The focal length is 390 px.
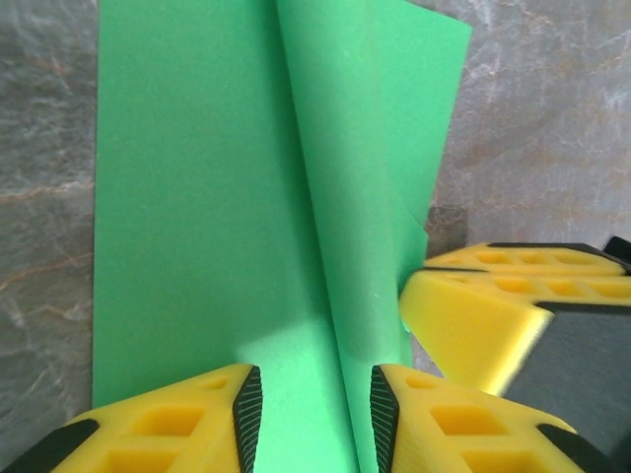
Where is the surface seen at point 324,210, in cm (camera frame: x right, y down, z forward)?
(0.3, -0.6, 9.1)

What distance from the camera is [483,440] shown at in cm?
5.8

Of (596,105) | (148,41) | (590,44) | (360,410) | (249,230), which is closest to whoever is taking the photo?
(148,41)

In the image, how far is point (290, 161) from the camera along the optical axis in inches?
3.56

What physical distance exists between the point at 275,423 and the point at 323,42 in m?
0.096

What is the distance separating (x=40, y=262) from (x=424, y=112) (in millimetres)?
101

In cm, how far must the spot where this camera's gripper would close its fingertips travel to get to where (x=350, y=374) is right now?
2.2

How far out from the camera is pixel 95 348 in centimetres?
7.4

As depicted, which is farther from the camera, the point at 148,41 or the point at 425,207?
the point at 425,207

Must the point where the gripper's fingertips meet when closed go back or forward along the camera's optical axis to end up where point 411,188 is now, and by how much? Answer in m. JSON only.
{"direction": "forward", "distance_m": 0.024}

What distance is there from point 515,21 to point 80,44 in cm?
13.5

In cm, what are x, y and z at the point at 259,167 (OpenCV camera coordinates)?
(-1.1, -1.6, 8.6)

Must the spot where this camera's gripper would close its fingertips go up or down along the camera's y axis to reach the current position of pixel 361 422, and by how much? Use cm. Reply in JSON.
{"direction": "down", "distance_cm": 2.3}

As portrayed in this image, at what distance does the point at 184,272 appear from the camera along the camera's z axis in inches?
3.20

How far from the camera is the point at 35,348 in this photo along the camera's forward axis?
0.222 ft

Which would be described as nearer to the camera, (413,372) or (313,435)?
(413,372)

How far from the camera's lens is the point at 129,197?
7.1 centimetres

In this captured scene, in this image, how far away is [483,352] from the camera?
9.9 centimetres

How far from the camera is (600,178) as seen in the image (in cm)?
22.2

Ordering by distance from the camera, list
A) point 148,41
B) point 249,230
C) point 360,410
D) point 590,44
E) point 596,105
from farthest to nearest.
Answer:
point 596,105 → point 590,44 → point 360,410 → point 249,230 → point 148,41

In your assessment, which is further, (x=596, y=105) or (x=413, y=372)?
(x=596, y=105)

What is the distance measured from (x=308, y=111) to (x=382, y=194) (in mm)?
27

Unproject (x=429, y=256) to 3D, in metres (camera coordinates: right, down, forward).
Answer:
(0.041, 0.007, 0.135)

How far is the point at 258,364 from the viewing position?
0.099 metres

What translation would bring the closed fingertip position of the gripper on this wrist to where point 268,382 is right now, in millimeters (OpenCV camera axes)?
(-12, 4, 9)

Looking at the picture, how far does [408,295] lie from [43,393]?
94mm

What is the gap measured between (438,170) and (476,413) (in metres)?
0.079
